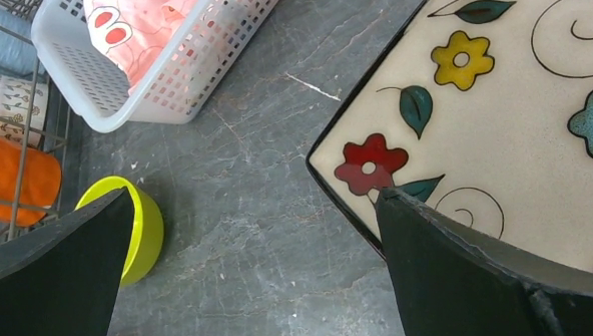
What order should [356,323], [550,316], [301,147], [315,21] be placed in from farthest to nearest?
[315,21], [301,147], [356,323], [550,316]

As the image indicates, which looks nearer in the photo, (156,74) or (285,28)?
(156,74)

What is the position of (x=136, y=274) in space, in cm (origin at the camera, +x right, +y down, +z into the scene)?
(-15.0, 9.9, 39.6)

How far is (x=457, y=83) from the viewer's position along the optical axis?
9.94 inches

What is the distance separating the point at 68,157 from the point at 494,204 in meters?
0.517

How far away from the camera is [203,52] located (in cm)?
38.8

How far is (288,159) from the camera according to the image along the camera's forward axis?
1.266 feet

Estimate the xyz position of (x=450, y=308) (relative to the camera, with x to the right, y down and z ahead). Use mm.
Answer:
(33, 30, 98)

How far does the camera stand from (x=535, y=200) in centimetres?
22.2

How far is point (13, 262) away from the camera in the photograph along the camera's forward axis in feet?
0.262

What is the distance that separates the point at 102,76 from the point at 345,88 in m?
0.277

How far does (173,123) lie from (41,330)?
37.0cm

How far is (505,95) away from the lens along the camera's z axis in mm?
238

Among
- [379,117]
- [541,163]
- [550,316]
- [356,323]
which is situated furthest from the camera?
[356,323]

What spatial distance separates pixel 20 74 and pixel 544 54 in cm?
56.6

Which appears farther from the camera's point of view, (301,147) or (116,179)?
(116,179)

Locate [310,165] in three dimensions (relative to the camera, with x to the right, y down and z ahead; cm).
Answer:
(0.8, -0.2, 29.0)

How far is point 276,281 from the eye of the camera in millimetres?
362

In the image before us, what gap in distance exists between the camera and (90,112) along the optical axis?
1.226 feet

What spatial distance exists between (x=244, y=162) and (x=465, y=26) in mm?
226

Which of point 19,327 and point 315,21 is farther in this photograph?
point 315,21

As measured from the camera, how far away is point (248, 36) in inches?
16.91

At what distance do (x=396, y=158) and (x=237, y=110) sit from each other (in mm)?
210
